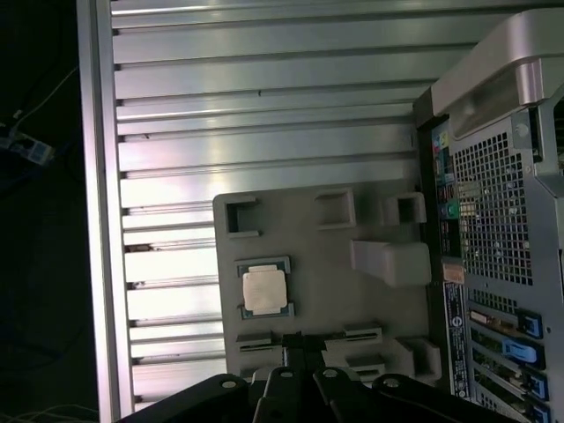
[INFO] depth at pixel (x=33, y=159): 45 inches
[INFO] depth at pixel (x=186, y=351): 14 inches
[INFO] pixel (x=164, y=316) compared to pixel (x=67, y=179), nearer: pixel (x=164, y=316)
